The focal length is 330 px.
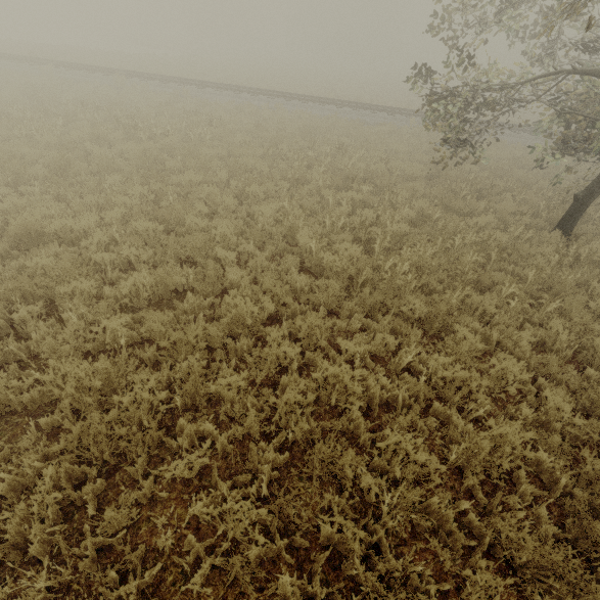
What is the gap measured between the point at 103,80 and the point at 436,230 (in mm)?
22692

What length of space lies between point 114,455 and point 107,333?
1.69m

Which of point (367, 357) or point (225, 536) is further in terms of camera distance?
point (367, 357)

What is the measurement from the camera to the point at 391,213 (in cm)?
824

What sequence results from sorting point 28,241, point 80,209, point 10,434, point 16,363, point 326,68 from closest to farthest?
point 10,434 < point 16,363 < point 28,241 < point 80,209 < point 326,68

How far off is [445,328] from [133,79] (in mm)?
24422

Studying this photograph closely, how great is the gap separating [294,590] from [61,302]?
5.12m

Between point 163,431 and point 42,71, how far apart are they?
84.7ft

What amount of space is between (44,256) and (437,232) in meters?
8.48

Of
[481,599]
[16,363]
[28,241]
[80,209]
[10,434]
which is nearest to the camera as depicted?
[481,599]

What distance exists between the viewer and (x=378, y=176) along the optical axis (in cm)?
1161

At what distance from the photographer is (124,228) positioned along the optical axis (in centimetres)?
720

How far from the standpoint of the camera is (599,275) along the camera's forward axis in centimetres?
804

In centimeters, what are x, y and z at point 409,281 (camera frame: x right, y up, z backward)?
(207, 36, -628)

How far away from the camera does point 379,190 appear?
1096cm

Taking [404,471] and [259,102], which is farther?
[259,102]

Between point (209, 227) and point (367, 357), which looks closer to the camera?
point (367, 357)

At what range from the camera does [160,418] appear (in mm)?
3772

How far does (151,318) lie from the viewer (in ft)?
16.4

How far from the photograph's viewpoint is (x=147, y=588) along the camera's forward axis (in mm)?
2946

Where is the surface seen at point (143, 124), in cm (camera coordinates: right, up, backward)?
(-627, 706, -1280)

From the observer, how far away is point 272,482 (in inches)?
148
